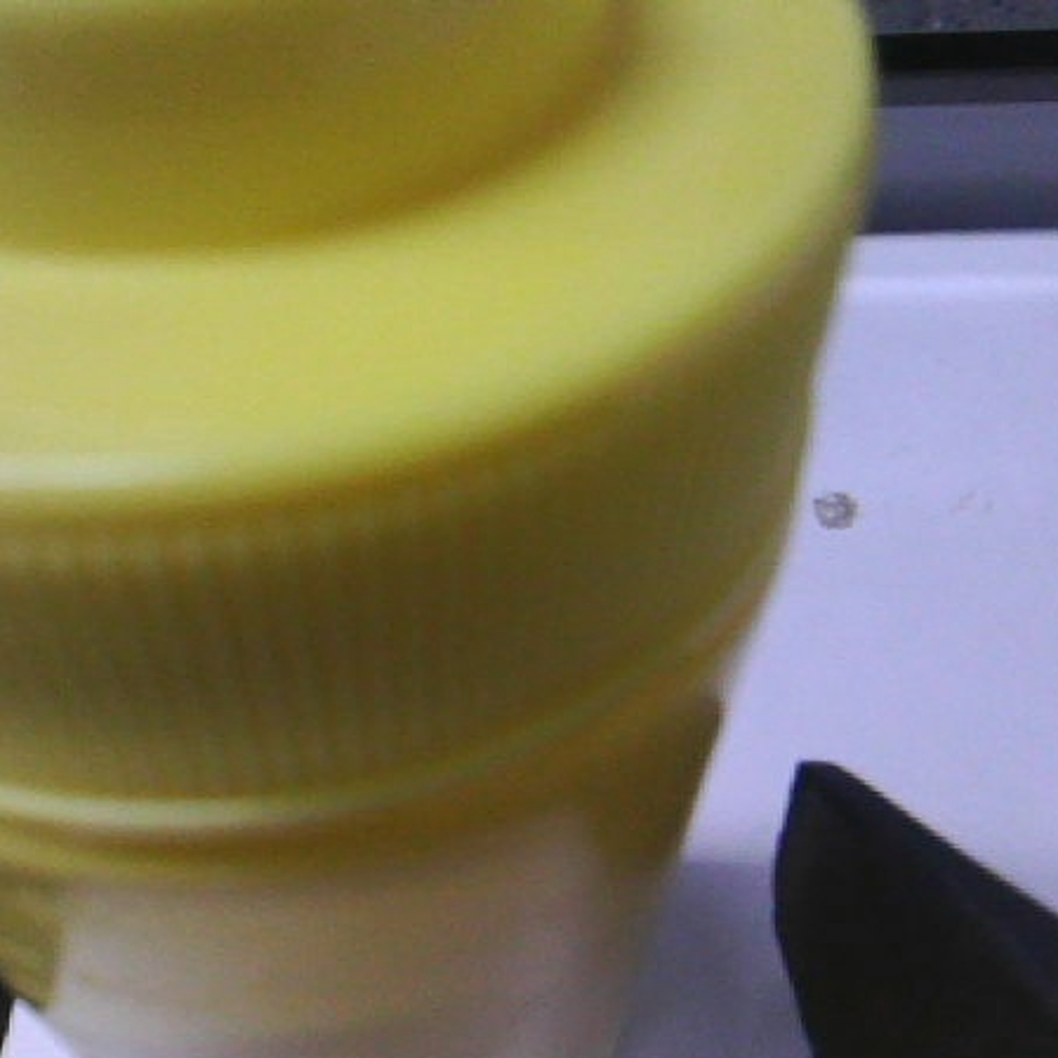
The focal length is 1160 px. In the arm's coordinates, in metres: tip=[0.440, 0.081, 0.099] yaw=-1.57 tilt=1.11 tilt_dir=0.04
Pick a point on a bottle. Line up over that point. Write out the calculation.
Bottle: pixel (232, 430)
Where the gripper would land: (448, 931)
Gap right in the image ≈ -0.018 m
Gap up in the image ≈ 0.036 m
Image right, in the arm's axes = (cos(yaw), sin(yaw)) = (cos(-1.57), sin(-1.57)) = (0.001, -1.000)
Image up, in the arm's axes = (-sin(yaw), cos(yaw)) = (1.000, 0.001)
Move = gap right × image right + gap up × image up = -0.018 × (0.001, -1.000) + 0.036 × (1.000, 0.001) = (0.036, 0.018) m
Target = tip + move = (0.440, 0.081) + (0.036, 0.018) = (0.476, 0.099) m
Distance to move = √(0.036² + 0.018²) = 0.040 m
Lined up already (within 0.02 m)? 0.040 ≥ 0.02, so no
